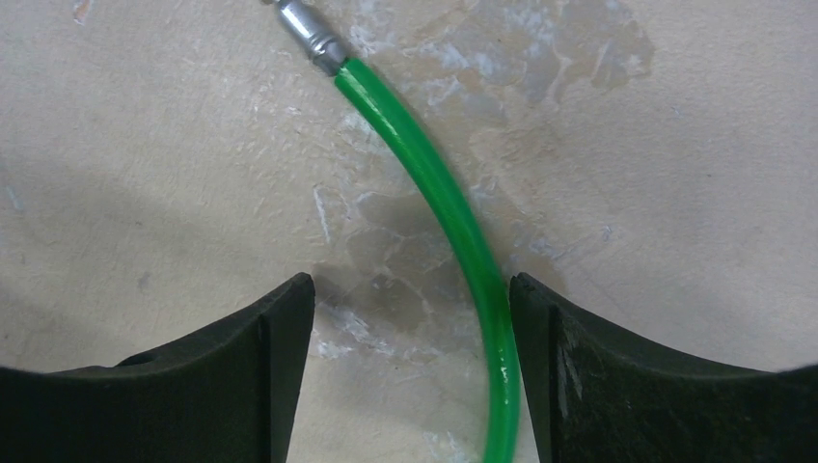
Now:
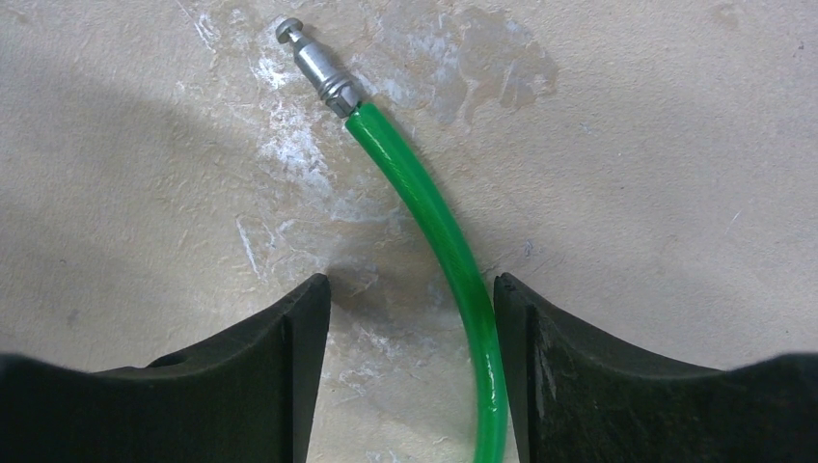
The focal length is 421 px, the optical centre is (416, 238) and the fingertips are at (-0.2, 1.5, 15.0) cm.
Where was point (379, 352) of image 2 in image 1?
[446, 331]
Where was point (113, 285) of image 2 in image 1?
[185, 250]
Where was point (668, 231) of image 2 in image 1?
[753, 223]
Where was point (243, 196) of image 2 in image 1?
[323, 165]
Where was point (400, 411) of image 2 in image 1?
[462, 392]
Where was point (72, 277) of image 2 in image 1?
[147, 240]
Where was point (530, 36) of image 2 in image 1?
[628, 14]
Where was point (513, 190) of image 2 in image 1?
[597, 172]
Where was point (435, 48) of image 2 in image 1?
[530, 23]
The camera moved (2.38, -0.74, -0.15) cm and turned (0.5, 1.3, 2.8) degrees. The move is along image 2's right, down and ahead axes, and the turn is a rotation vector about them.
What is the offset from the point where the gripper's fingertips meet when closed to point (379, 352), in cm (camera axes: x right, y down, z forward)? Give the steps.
Same point in image 1: (446, 331)
Lens distortion: small
Without the rotation = (446, 331) rotated by (-0.5, -1.3, -2.8) degrees = (441, 333)
Disparity in x = 441 - 379 = 62 px
Pixels from centre = 441 - 416 = 25 px
Depth = (focal length * move right - pixels from centre * move ahead) / disparity = (421 * 2.38 - 25 * (-0.15)) / 62 = (1001.98 - (-3.75)) / 62 = 1005.73 / 62 = 16.2 cm
Right of the camera = (x - centre x) * depth / focal length = (379 - 416) * 16.2 / 421 = -1.4 cm
Down from the camera = (y - centre y) * depth / focal length = (352 - 238) * 16.2 / 421 = 4.4 cm
Offset = (right, down, depth) - fingertips = (-1.4, 4.4, 16.2) - (-0.2, 1.5, 15.0) = (-1.2, 2.9, 1.2) cm
Would closing now pinch that exact spot? no
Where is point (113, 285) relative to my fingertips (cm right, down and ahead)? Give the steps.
Same point in image 1: (185, 250)
Lens distortion: small
Without the rotation = (185, 250) rotated by (-0.5, -1.3, -2.8) degrees = (173, 266)
Disparity in x = 173 - 113 = 60 px
Pixels from centre = 173 - 416 = -243 px
Depth = (focal length * move right - pixels from centre * move ahead) / disparity = (421 * 2.38 - (-243) * (-0.15)) / 60 = (1001.98 - 36.45) / 60 = 965.53 / 60 = 16.1 cm
Right of the camera ≈ -11.8 cm
Down from the camera ≈ 1.8 cm
Offset = (right, down, depth) - fingertips = (-11.8, 1.8, 16.1) - (-0.2, 1.5, 15.0) = (-11.6, 0.3, 1.1) cm
Would closing now pinch that exact spot? no
